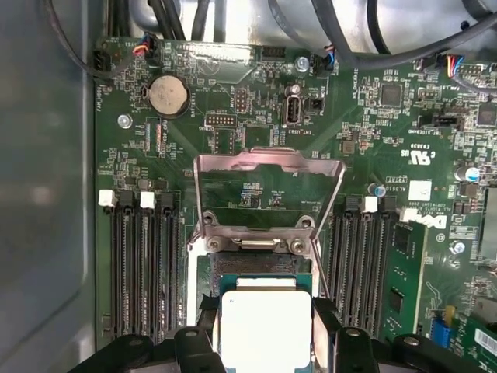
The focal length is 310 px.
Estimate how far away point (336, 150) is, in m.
0.176
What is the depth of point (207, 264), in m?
0.178
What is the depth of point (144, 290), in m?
0.177
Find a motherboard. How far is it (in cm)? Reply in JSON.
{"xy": [411, 136], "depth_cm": 17.7}
